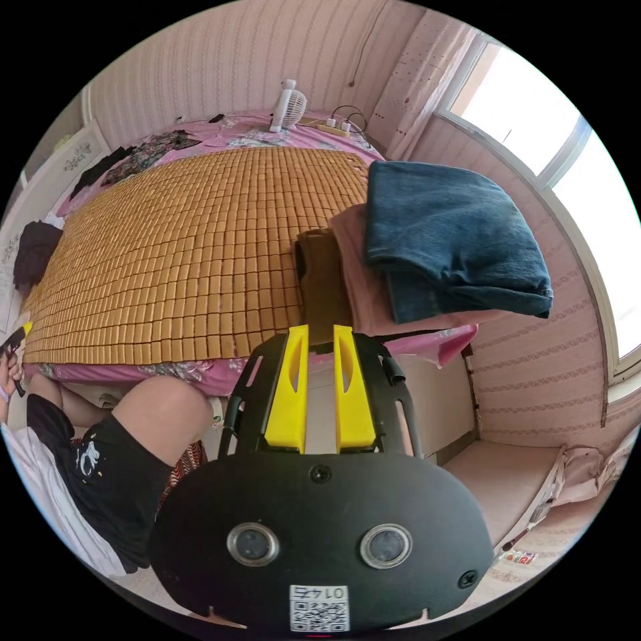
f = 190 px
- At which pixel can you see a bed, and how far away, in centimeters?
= <200, 267>, 31.2 centimeters
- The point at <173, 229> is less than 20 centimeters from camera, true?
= no
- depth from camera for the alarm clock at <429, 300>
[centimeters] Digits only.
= not in view
